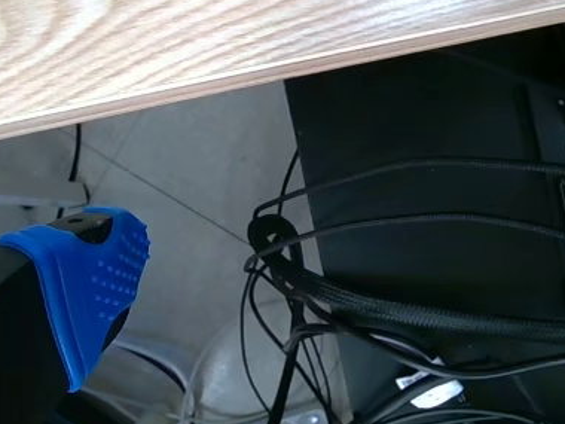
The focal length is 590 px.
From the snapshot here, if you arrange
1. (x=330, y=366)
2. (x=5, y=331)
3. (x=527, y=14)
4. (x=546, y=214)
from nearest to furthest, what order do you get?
(x=5, y=331), (x=527, y=14), (x=546, y=214), (x=330, y=366)

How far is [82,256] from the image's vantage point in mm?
95

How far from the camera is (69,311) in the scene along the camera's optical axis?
0.310ft

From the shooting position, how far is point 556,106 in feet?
1.229

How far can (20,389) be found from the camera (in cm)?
8.6

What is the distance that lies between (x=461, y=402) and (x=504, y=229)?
11.7 cm

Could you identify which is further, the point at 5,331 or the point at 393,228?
the point at 393,228

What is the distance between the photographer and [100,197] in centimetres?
91.8

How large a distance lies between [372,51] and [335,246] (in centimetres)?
23.6

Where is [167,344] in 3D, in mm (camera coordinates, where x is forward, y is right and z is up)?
(914, -175, -203)

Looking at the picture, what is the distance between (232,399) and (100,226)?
86.2 centimetres

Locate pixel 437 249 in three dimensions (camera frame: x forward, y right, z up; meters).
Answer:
(0.389, 0.105, -0.025)

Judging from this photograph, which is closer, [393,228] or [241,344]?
[393,228]

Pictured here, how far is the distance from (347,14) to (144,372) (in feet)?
2.735

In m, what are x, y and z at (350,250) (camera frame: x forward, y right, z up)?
(0.391, 0.046, -0.026)

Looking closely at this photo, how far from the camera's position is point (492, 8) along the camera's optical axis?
0.533 ft

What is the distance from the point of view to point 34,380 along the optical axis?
3.53 inches

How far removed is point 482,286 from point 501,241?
0.033 meters

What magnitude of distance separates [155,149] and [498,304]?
25.34 inches

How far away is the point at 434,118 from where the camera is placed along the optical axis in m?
0.387

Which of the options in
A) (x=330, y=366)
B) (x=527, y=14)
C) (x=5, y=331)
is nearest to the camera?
(x=5, y=331)

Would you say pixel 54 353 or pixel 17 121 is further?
pixel 17 121

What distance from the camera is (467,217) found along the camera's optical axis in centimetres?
37.9
